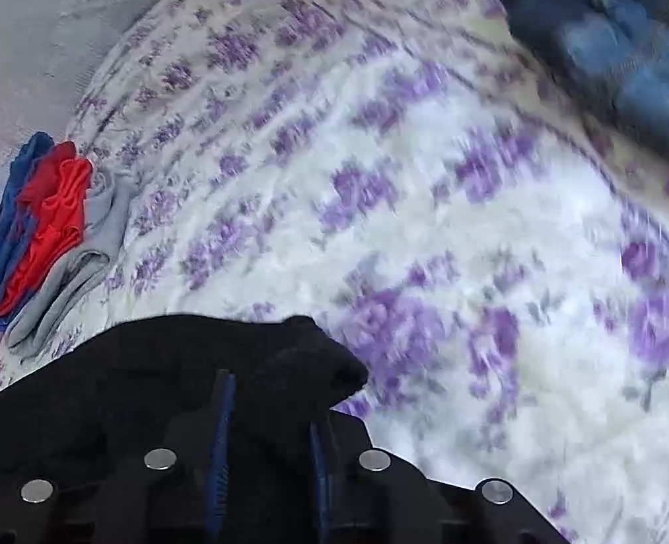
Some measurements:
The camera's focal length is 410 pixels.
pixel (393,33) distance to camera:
29 cm.
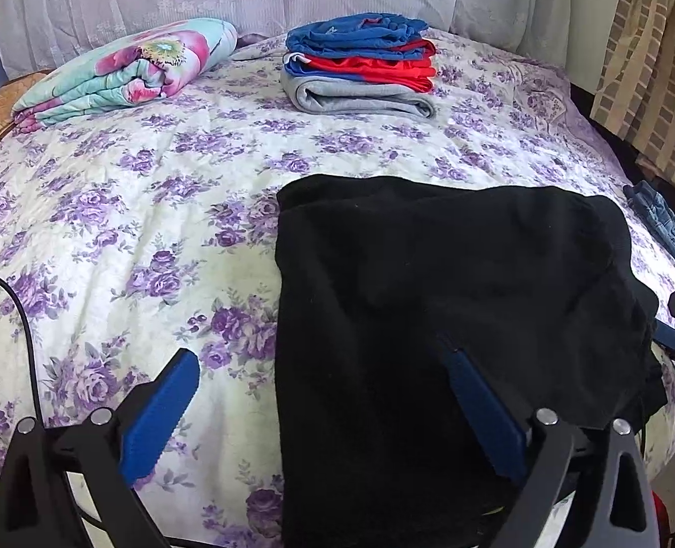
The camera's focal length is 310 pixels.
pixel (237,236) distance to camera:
20 cm.
